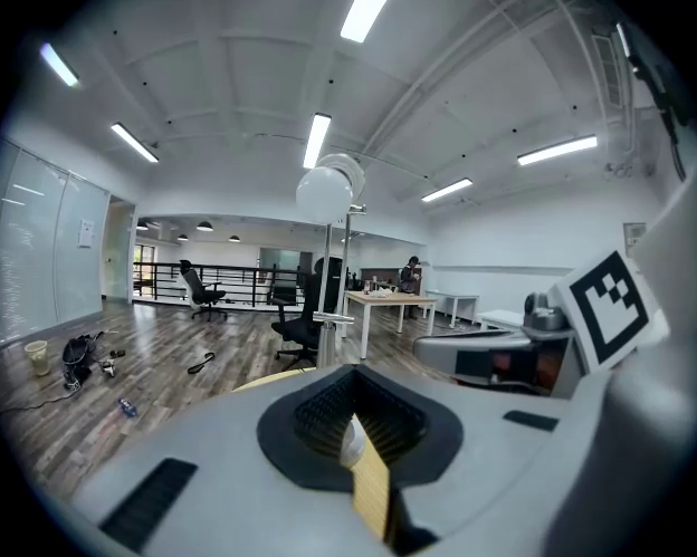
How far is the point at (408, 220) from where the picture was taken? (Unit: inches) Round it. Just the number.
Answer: 183
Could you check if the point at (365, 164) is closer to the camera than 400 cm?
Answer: yes
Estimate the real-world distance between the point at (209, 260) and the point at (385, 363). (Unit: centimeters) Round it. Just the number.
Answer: 711
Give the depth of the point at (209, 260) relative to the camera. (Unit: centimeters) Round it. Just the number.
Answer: 553
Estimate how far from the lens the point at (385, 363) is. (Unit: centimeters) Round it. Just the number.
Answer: 189
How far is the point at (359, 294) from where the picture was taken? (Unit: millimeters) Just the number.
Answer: 2266
